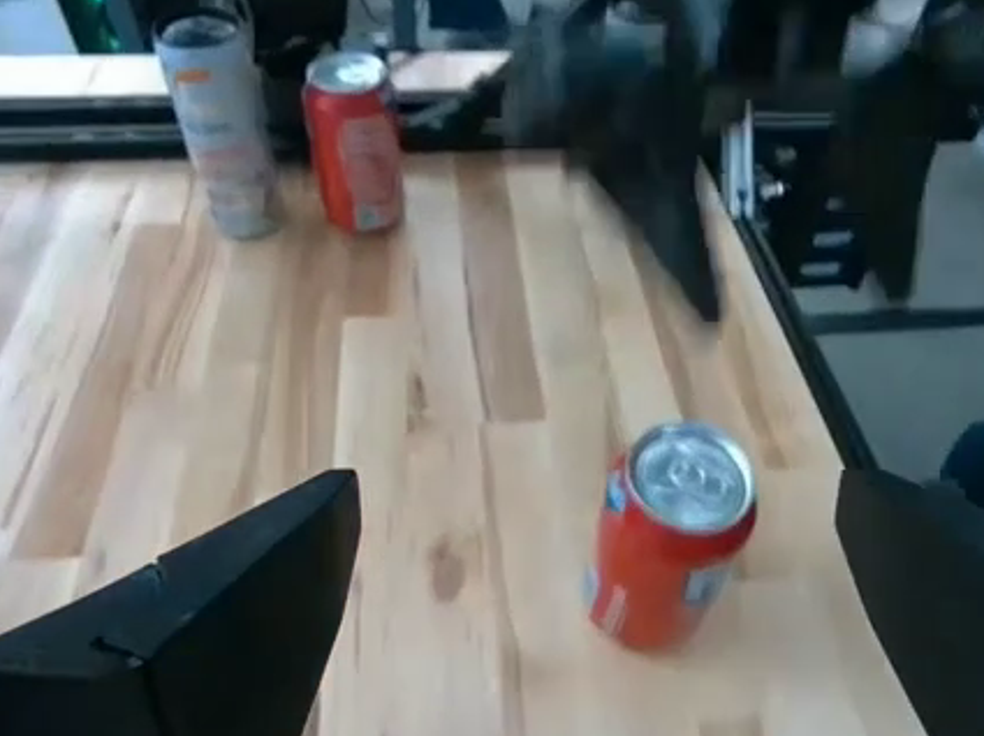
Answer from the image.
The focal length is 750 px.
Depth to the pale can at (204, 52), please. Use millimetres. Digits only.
475
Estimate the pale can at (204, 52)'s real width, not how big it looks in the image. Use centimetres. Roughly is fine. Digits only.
6
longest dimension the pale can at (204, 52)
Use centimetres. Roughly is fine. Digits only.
16
